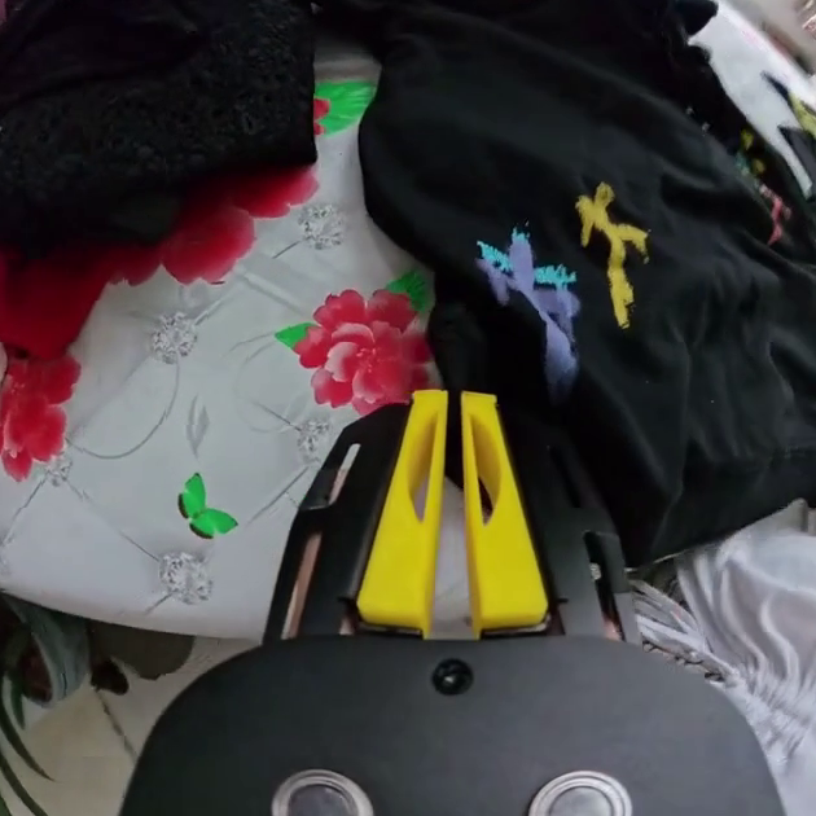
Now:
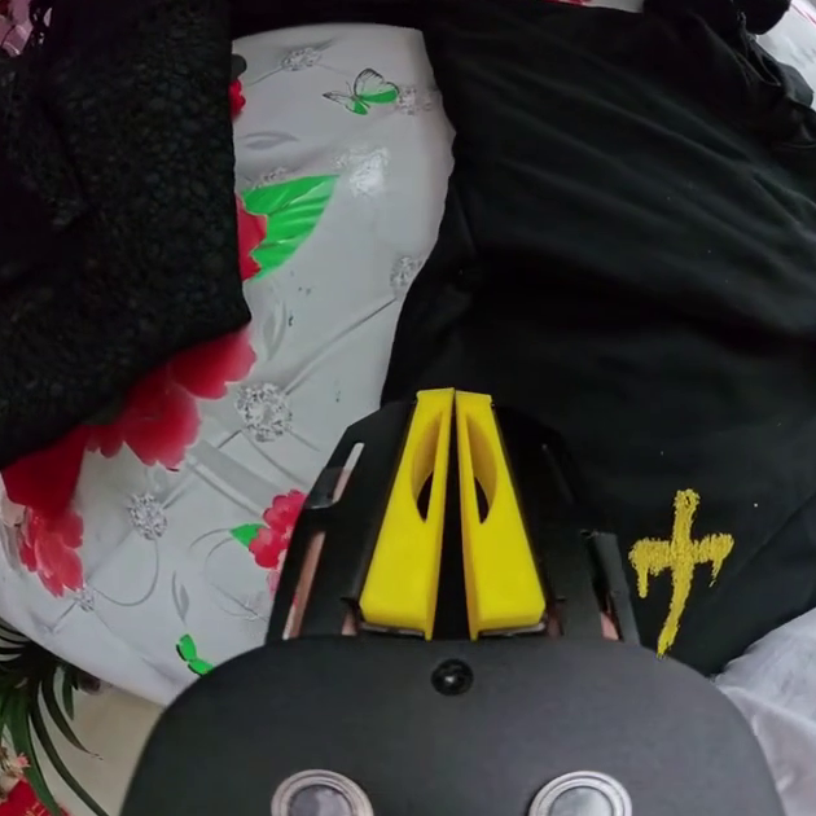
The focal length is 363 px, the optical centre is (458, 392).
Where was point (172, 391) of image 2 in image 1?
[228, 214]
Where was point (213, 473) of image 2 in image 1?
[263, 279]
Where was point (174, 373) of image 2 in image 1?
[232, 200]
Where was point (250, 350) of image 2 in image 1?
[314, 181]
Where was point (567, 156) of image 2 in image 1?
[552, 86]
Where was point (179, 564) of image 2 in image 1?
[204, 382]
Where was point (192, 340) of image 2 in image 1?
[274, 154]
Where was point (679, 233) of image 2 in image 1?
[631, 139]
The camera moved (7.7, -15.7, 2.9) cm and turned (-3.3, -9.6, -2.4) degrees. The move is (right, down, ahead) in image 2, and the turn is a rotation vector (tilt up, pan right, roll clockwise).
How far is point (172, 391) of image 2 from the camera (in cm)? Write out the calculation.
In image 1: (228, 214)
Lens distortion: too large to triangulate
Estimated depth ≈ 21.8 cm
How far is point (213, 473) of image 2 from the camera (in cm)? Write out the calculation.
In image 1: (263, 279)
Lens distortion: too large to triangulate
Estimated depth ≈ 21.9 cm
